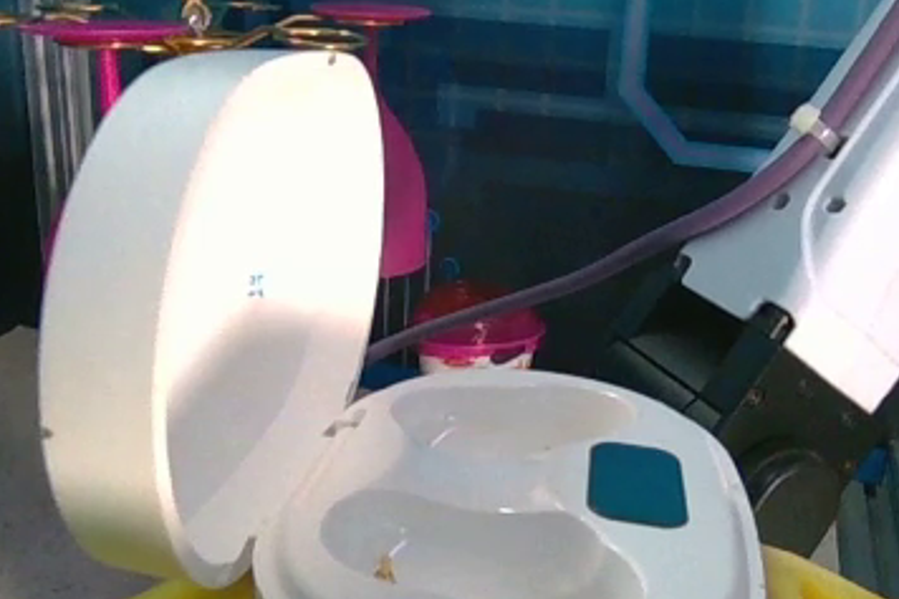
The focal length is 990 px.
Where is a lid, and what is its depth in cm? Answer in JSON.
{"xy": [210, 284], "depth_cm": 8.1}
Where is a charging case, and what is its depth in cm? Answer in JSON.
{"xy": [503, 562], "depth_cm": 7.1}
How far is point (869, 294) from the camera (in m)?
0.278
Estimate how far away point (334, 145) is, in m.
0.097
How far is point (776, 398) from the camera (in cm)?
26.9
